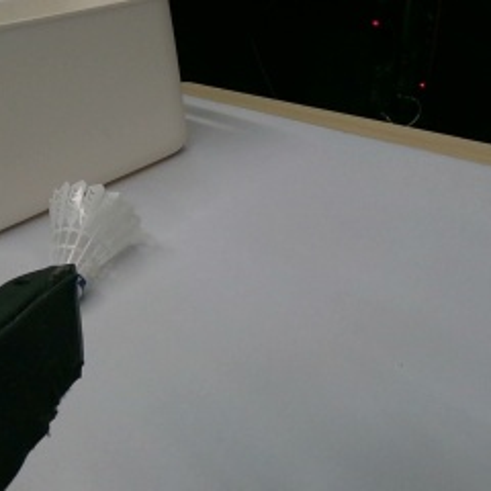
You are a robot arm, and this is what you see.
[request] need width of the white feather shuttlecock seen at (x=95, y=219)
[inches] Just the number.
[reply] 2.3
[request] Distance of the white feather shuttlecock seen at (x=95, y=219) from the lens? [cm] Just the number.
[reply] 28.7
